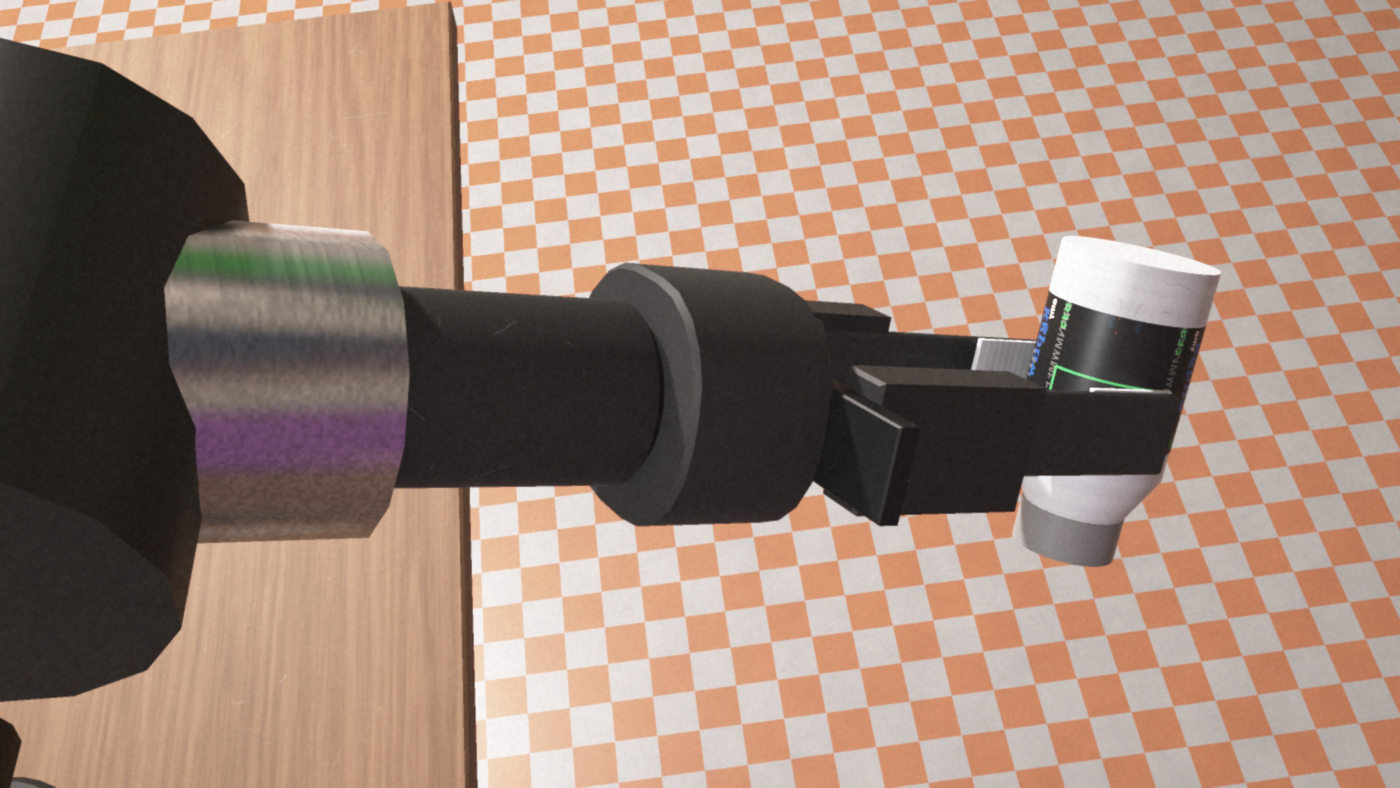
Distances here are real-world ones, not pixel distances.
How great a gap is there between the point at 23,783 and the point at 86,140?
0.565 m

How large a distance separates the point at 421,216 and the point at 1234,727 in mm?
1130

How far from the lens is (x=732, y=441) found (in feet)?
1.003

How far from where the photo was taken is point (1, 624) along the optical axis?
24.0 cm

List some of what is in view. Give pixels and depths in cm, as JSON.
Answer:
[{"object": "bottle", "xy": [1109, 345], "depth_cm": 38.0}]

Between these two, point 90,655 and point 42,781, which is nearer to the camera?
point 90,655

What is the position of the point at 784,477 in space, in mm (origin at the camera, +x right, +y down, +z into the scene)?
(19, 19, 317)

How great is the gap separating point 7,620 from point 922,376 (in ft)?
0.642

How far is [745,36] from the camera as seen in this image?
7.735 ft

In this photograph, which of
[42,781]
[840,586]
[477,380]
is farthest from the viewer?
[840,586]

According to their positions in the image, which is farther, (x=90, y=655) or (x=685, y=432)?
(x=685, y=432)

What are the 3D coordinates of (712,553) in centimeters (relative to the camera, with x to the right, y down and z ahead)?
(1.6, 20.1, 176.5)

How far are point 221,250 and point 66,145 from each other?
0.031 metres

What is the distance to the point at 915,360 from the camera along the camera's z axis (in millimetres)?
398

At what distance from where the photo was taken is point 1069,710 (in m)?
1.616

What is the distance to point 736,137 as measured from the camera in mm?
2213

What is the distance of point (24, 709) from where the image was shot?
76.6cm

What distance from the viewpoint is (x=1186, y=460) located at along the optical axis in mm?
1810
